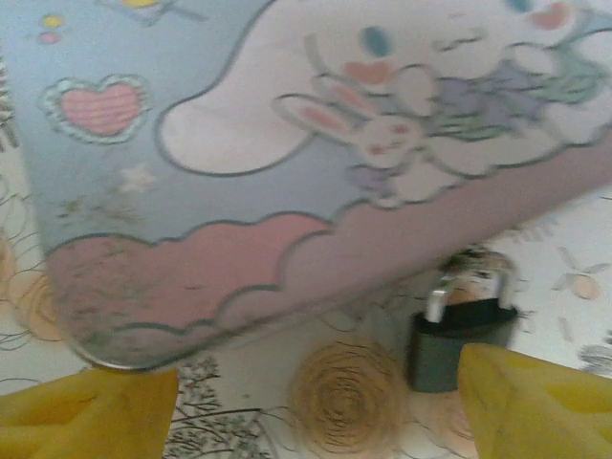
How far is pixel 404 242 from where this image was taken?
6.5cm

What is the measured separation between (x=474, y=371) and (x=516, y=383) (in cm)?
1.5

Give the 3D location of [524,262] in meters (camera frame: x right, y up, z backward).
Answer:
(0.082, -0.012, -0.141)

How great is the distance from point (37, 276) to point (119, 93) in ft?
0.32

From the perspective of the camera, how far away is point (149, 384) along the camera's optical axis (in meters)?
0.08

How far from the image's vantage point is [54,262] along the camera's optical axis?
6.2 cm

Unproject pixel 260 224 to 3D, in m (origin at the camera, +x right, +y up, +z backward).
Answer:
(-0.009, 0.001, -0.065)

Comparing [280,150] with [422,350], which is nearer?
[280,150]

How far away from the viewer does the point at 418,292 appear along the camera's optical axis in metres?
0.14

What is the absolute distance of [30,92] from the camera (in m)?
0.07

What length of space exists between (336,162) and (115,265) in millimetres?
43

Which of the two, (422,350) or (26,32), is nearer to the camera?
(26,32)

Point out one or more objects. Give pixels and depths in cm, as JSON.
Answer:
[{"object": "pale blue cartoon tin", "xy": [287, 143], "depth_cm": 7.0}, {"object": "padlock", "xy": [457, 337], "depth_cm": 10.6}]

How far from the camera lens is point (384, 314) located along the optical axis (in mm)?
134

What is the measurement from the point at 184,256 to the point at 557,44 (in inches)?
3.45

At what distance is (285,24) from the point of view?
0.256 feet

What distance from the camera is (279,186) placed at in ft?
0.22
